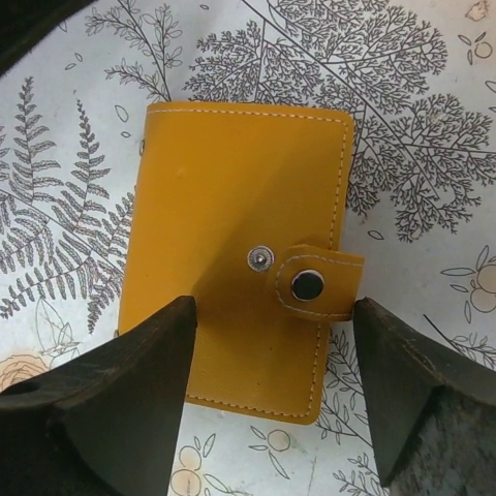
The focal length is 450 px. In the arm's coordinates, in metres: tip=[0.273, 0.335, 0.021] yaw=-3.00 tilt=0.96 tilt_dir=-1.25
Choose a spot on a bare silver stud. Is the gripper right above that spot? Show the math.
Bare silver stud: at (260, 257)
Going straight down, the gripper lands at: (274, 307)
Error right in the picture: about -0.005 m
Error up in the picture: about 0.017 m
Picture right, in the arm's axes = (cos(yaw), sin(yaw)) = (cos(-3.00), sin(-3.00)) = (-0.990, -0.141)
Picture up, in the arm's axes = (-sin(yaw), cos(yaw)) = (0.141, -0.990)
Move = error right * picture right + error up * picture up = -0.005 * (-0.990, -0.141) + 0.017 * (0.141, -0.990) = (0.007, -0.016) m
New position = tip + move = (0.273, 0.335) + (0.007, -0.016) = (0.280, 0.319) m
Length of the move = sqrt(0.007^2 + (-0.016)^2) = 0.017 m
Lined up (within 0.02 m)? 0.017 < 0.02, so yes
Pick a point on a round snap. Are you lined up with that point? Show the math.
Round snap: at (306, 286)
Going straight down, the gripper lands at: (274, 307)
Error right in the picture: about 0.011 m
Error up in the picture: about 0.007 m
Picture right, in the arm's axes = (cos(yaw), sin(yaw)) = (cos(-3.00), sin(-3.00)) = (-0.990, -0.141)
Picture up, in the arm's axes = (-sin(yaw), cos(yaw)) = (0.141, -0.990)
Move = error right * picture right + error up * picture up = 0.011 * (-0.990, -0.141) + 0.007 * (0.141, -0.990) = (-0.010, -0.008) m
New position = tip + move = (0.273, 0.335) + (-0.010, -0.008) = (0.263, 0.327) m
Length of the move = sqrt((-0.010)^2 + (-0.008)^2) = 0.013 m
Lined up (within 0.02 m)? 0.013 < 0.02, so yes
